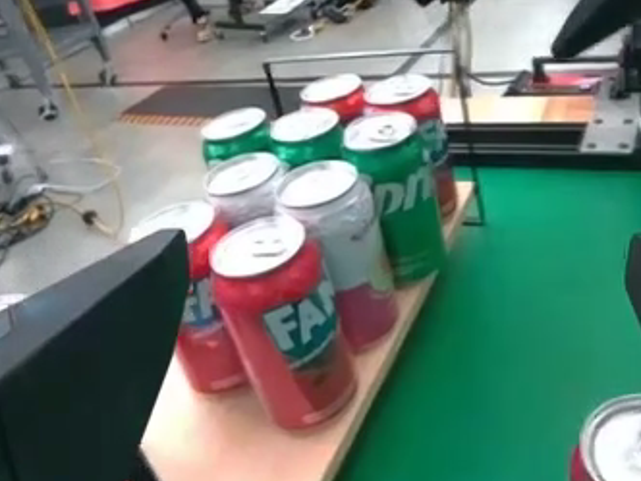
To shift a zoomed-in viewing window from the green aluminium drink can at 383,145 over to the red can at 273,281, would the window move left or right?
left

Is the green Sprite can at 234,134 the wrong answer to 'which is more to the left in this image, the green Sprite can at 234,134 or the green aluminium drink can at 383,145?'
no

